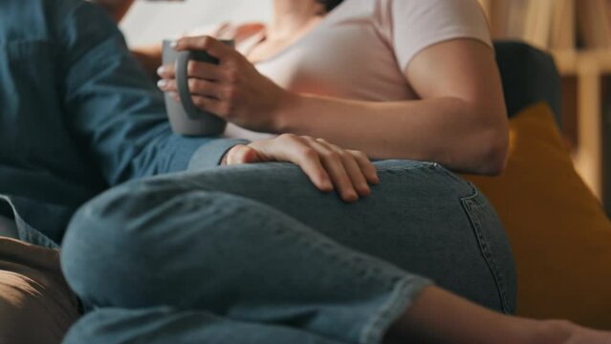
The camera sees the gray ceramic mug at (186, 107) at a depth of 5.1ft.
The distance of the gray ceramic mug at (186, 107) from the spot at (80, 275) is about 1.2ft.
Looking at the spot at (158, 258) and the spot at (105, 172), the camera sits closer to the spot at (158, 258).
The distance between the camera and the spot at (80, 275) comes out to 4.1ft.
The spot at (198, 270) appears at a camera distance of 4.0ft.
